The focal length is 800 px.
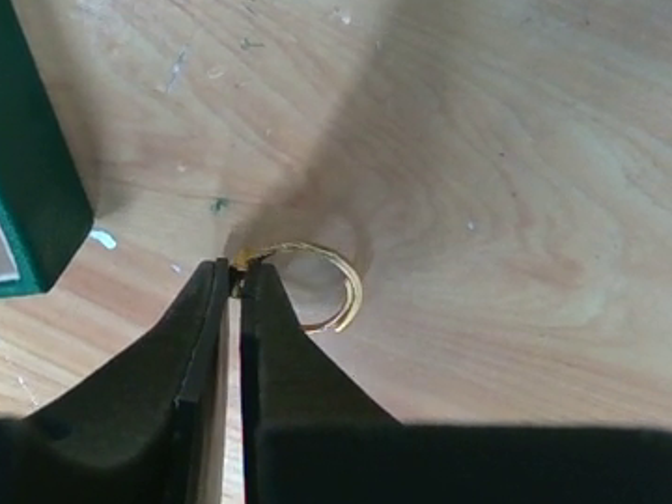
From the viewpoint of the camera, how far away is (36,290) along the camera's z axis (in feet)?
0.431

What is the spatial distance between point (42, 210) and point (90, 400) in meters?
0.061

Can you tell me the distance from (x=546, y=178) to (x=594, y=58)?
0.022 meters

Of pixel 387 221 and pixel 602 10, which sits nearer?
pixel 602 10

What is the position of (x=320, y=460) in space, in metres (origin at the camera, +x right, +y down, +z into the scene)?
(-0.001, 0.008, 0.033)

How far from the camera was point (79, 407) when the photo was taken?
0.080 meters

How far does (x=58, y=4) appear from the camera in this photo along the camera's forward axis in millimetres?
128

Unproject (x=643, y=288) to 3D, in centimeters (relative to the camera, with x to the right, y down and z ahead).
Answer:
(5.5, 0.6, 14.9)

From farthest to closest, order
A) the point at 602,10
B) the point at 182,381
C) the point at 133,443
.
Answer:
the point at 602,10 → the point at 182,381 → the point at 133,443

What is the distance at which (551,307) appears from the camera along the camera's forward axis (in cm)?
15.3

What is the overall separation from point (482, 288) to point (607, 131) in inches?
1.45

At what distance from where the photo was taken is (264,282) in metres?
0.129

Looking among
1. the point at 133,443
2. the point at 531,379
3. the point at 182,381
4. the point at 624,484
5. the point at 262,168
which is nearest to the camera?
the point at 624,484

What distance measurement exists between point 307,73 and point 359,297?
0.151 feet

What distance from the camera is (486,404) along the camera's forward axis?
0.551 feet

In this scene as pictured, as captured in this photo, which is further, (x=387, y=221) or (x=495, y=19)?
(x=387, y=221)

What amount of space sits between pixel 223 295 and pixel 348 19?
48 mm

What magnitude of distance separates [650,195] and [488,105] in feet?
0.105

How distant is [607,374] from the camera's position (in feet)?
0.527

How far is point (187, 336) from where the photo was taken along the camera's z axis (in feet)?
0.339

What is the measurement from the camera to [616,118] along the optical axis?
131 mm

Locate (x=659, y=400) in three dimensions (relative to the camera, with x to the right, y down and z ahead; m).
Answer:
(0.062, 0.028, 0.163)

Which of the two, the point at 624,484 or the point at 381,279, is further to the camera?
the point at 381,279
